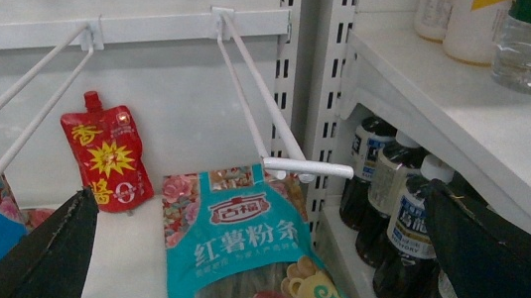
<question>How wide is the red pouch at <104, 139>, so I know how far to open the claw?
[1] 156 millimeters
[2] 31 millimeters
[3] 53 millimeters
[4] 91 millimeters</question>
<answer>4</answer>
